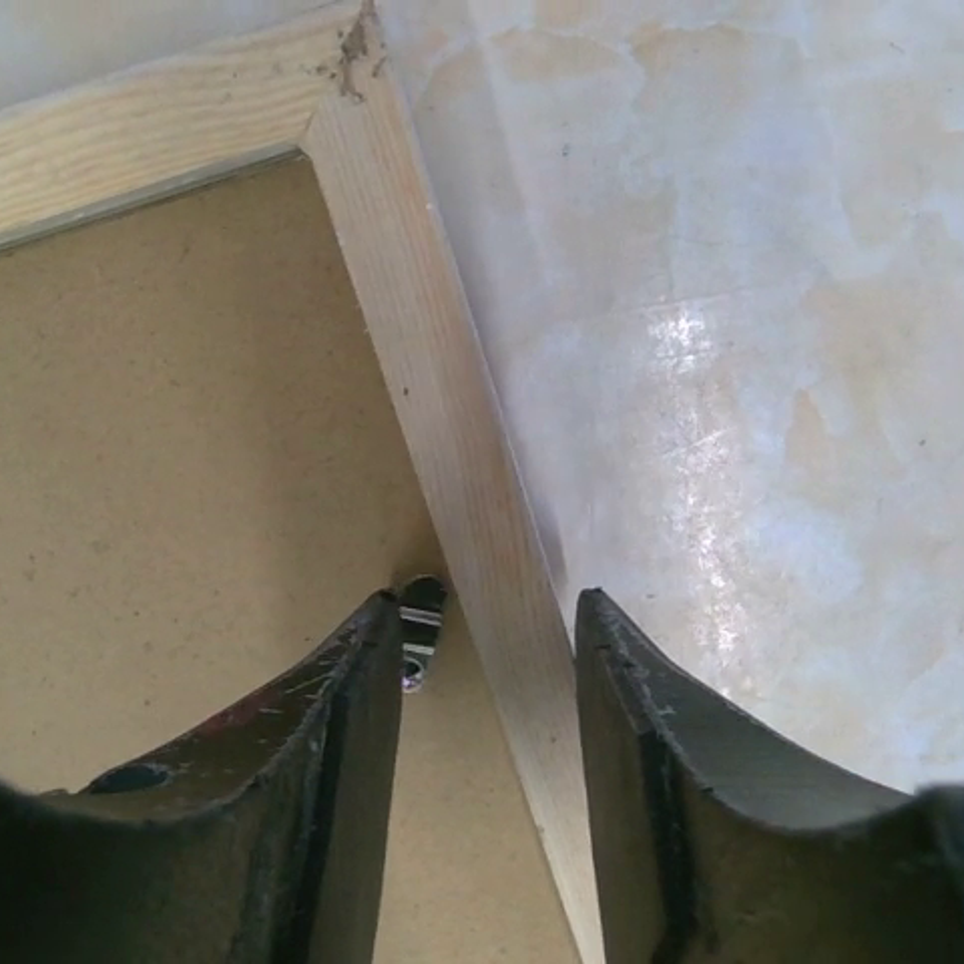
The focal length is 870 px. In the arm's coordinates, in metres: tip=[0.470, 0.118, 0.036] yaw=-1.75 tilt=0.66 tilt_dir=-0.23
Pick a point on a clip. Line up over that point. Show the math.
Clip: pixel (420, 613)
Spot straight below the gripper: (489, 607)
Offset right in the image ≈ -0.012 m
Offset up in the image ≈ -0.002 m
Image right, in the arm's axes = (cos(yaw), sin(yaw)) = (cos(-1.75), sin(-1.75)) = (-0.178, -0.984)
Image up, in the arm's axes = (-sin(yaw), cos(yaw)) = (0.984, -0.178)
Move = offset right · image right + offset up · image up = -0.012 · (-0.178, -0.984) + (-0.002) · (0.984, -0.178) = (0.000, 0.012) m
Goal = tip + move = (0.470, 0.118) + (0.000, 0.012) = (0.470, 0.130) m
Length of the move = √(0.000² + 0.012²) = 0.012 m
Lined up to begin with (within 0.02 m)? 0.012 < 0.02, so yes
